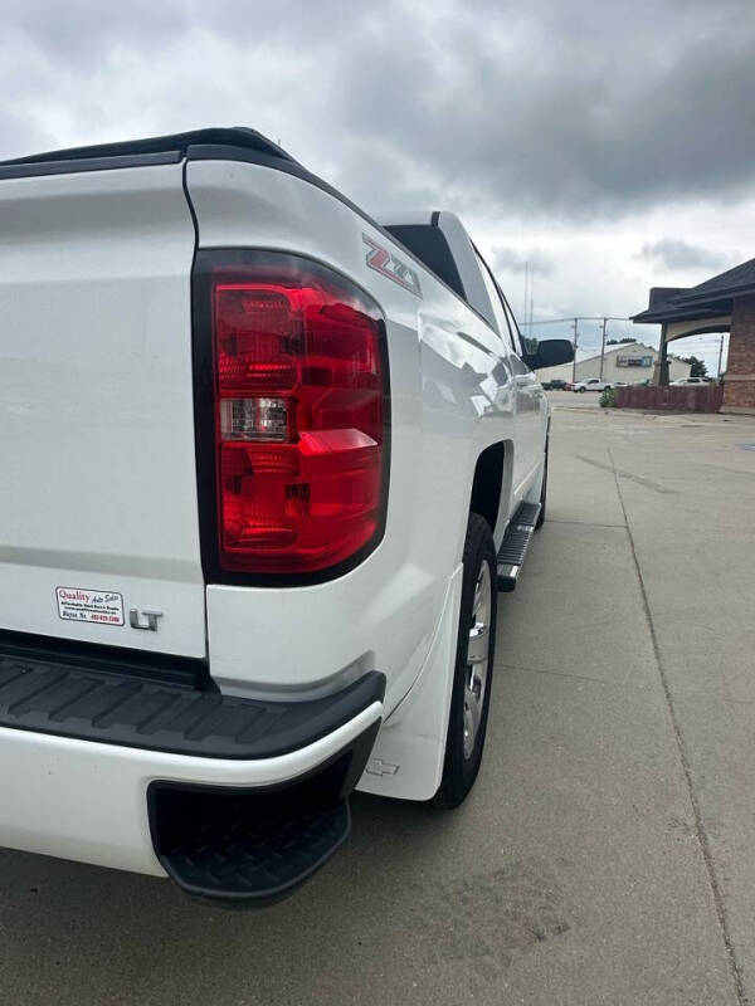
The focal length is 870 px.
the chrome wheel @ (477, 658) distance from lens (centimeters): 217.6
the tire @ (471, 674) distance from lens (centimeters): 212.9
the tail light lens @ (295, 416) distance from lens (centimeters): 126.0
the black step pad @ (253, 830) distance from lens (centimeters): 132.9
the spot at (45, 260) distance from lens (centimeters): 129.1
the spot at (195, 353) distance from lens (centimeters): 124.3
